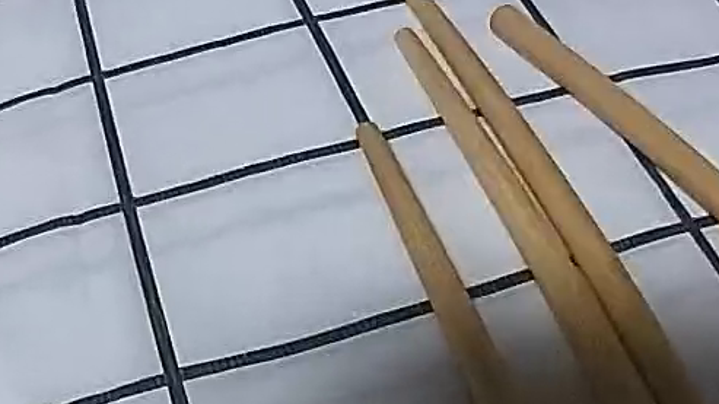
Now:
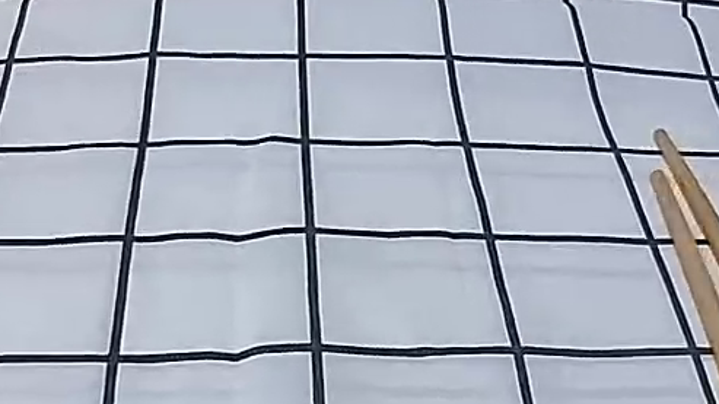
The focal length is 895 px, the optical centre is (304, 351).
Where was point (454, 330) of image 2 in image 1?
[88, 372]
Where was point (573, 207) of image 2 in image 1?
[256, 122]
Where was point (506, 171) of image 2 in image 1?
[159, 96]
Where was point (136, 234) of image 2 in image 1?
out of view
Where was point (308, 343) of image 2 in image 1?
out of view
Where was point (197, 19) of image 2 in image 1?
out of view
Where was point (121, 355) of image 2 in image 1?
out of view
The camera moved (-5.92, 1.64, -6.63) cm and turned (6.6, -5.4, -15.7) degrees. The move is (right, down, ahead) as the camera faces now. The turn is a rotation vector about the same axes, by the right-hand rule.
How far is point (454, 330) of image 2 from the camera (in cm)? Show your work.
Same point in image 1: (88, 372)
Lens distortion: small
With the camera's turn undone = (88, 372) rotated by (-6.6, 5.4, 15.7) degrees = (162, 426)
Shift in x = 162 - 454 = -292 px
Pixels from centre = 162 - 304 = -142 px
Depth = (focal length × move right - pixels from centre × move ahead) / shift = (895 × (-5.92) - (-142) × (-6.63)) / (-292) = (-5298.4 - 941.46) / (-292) = -6239.86 / (-292) = 21.4 cm
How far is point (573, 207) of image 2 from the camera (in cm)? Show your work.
Same point in image 1: (256, 122)
Lens distortion: too large to triangulate
Estimated depth ≈ 23.9 cm
